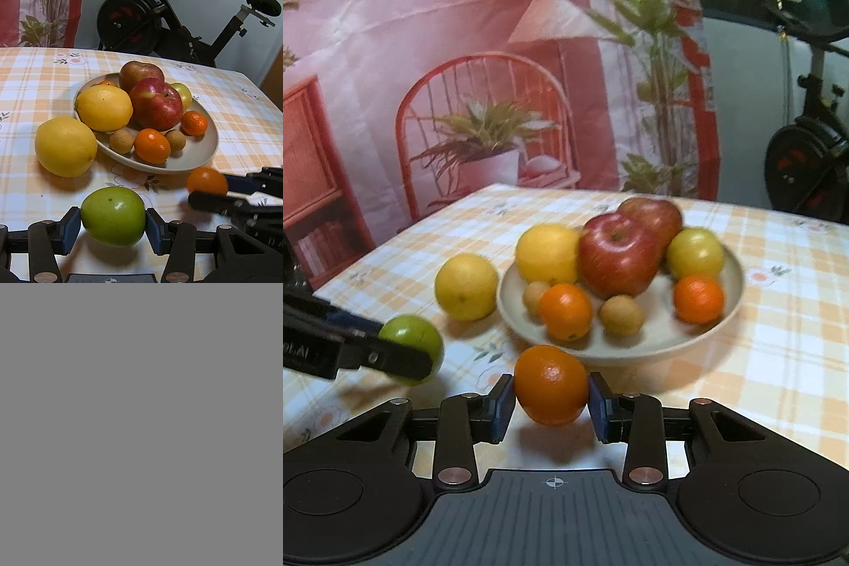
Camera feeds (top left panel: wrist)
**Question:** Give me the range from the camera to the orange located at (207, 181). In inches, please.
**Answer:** 7.6 in

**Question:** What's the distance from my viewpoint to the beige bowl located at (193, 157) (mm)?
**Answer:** 279 mm

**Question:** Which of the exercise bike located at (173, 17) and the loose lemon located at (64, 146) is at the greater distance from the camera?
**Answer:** The exercise bike

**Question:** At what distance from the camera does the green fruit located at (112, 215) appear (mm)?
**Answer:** 128 mm

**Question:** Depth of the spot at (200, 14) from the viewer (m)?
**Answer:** 1.292 m

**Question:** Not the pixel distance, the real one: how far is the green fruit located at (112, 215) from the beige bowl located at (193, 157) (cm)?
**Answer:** 17.4 cm

